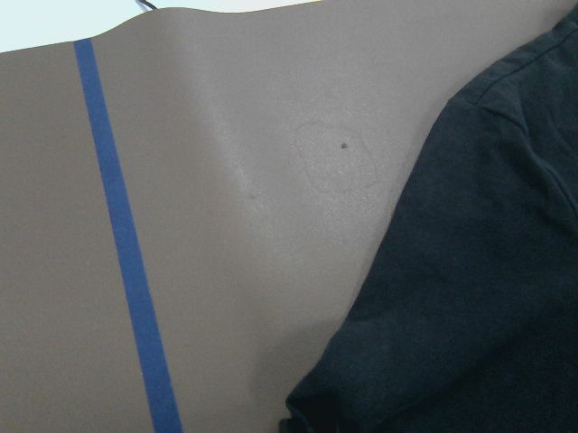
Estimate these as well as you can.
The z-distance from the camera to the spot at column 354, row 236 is 8.2 inches.
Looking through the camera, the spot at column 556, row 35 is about 11.1 inches away.
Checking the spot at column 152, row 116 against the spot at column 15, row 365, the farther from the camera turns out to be the spot at column 152, row 116.
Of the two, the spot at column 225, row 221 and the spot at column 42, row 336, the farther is the spot at column 225, row 221.
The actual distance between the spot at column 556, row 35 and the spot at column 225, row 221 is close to 10.2 inches.
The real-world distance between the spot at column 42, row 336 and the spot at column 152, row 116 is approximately 4.8 inches.
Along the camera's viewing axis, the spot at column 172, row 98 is 9.2 inches out.
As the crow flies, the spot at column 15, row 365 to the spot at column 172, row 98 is 5.9 inches.
